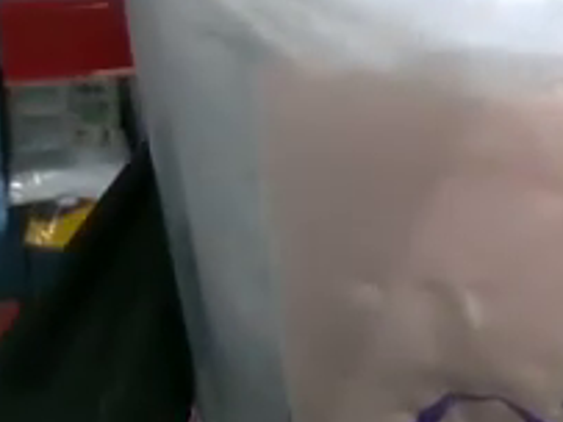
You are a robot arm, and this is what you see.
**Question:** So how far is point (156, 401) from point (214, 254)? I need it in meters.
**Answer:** about 0.020 m

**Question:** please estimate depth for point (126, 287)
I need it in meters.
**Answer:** about 0.095 m

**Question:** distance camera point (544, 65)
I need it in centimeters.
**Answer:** about 6.3 cm

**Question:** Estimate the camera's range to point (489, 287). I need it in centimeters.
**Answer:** about 7.4 cm

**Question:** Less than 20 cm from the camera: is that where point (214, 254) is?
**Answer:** yes

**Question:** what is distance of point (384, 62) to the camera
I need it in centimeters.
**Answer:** about 6.5 cm

